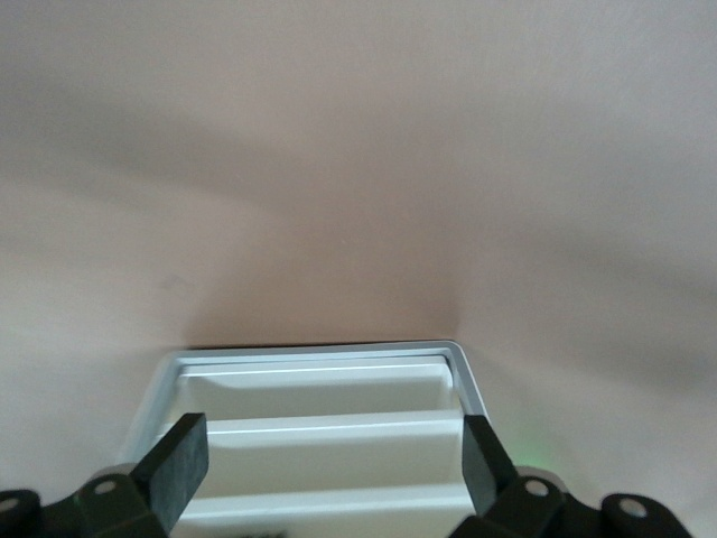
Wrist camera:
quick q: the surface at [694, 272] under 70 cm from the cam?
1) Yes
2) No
1)
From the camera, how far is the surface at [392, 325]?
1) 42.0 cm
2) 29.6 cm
1)
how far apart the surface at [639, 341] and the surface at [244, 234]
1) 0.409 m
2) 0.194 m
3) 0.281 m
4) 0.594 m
1)
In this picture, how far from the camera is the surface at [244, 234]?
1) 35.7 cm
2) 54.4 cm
1)
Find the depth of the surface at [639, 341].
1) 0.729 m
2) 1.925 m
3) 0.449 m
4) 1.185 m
3)
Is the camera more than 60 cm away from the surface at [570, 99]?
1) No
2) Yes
1)
